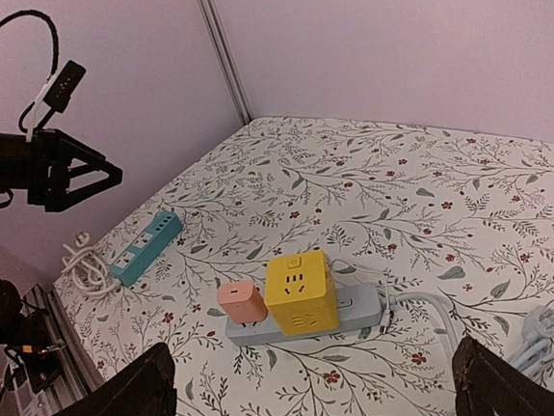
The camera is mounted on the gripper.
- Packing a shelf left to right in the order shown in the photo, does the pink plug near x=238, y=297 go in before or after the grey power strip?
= before
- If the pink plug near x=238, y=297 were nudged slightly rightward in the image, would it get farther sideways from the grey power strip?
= no
